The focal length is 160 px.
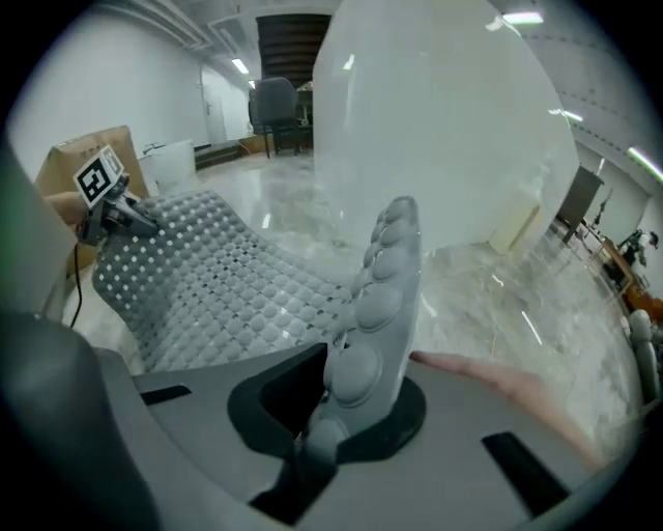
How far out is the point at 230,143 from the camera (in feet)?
6.250

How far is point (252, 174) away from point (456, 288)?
1257 millimetres

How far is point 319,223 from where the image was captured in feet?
1.418

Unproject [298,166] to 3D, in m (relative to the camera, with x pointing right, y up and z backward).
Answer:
(-0.255, 0.725, -1.005)

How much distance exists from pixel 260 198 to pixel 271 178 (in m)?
0.305

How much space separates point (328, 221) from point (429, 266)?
288 mm

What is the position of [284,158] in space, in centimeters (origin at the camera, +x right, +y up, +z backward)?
(-50.3, 109.8, -135.9)

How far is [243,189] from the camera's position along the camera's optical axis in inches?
27.73

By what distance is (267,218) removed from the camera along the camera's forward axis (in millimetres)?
465

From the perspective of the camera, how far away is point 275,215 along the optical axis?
0.476 metres

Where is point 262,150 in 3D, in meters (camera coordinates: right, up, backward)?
(-1.189, 1.928, -2.123)

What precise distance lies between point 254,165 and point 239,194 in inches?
34.18

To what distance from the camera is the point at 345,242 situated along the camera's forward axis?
0.373 m

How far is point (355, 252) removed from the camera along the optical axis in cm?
34.7

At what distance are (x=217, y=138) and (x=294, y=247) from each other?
4.596m

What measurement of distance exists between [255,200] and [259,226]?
23.3 cm

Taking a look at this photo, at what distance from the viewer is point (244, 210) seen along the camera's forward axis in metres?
0.520

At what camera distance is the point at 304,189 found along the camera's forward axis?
0.634 meters
